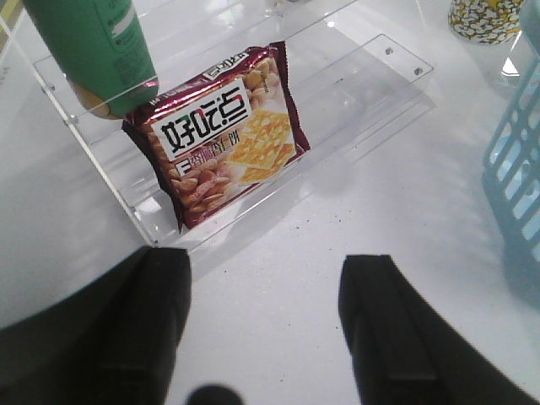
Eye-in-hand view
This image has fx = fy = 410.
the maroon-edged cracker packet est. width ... 0.135 metres
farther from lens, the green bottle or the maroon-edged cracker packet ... the maroon-edged cracker packet
